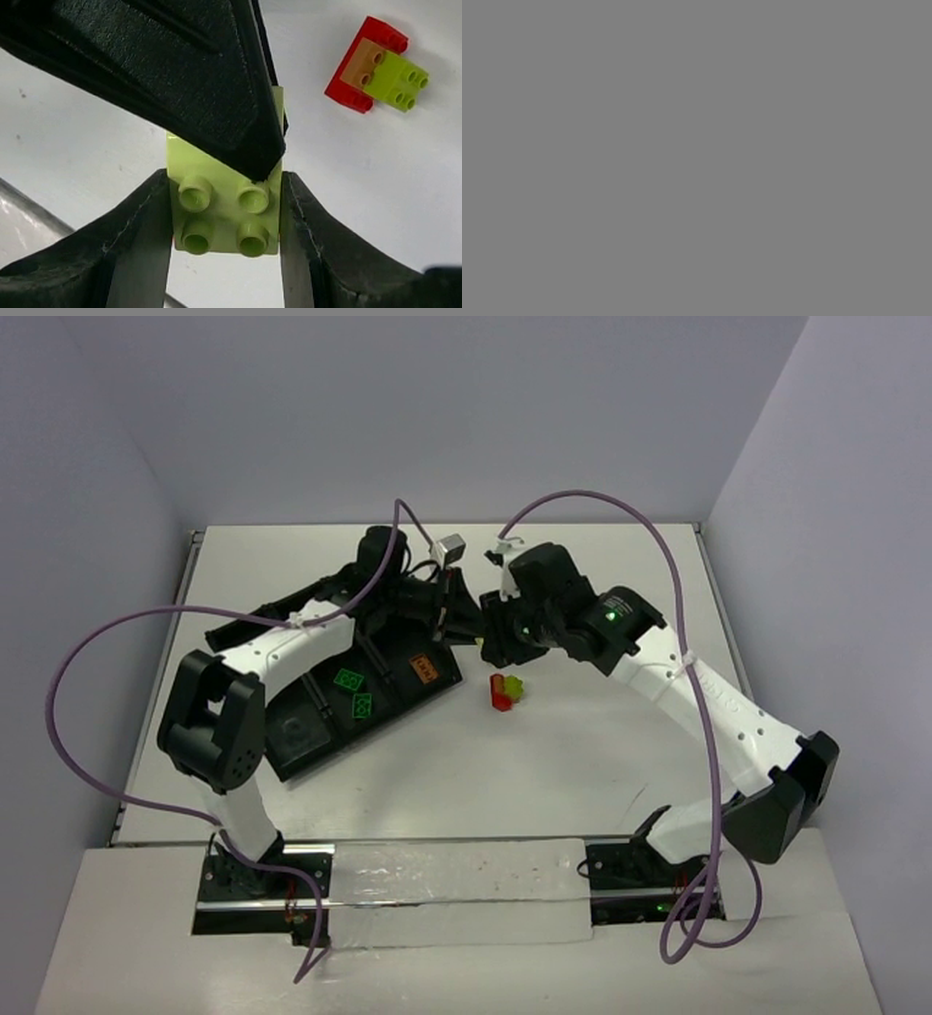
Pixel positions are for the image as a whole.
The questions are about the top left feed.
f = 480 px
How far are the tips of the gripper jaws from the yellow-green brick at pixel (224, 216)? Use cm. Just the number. 1.5
